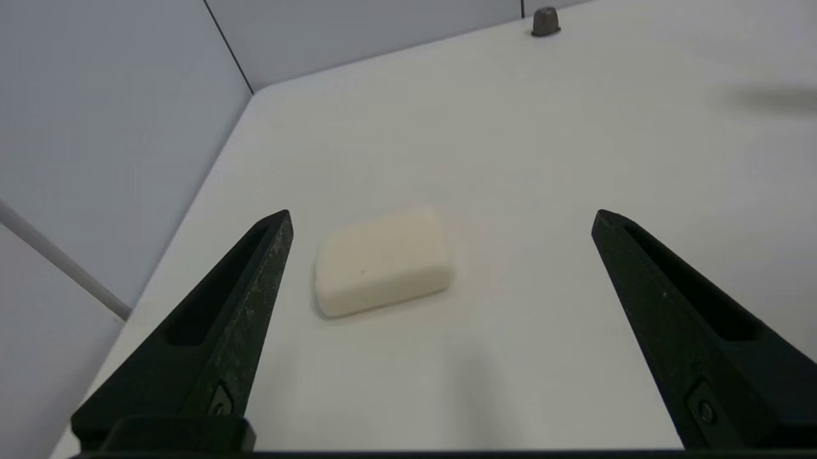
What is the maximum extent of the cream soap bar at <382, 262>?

Around 85 millimeters.

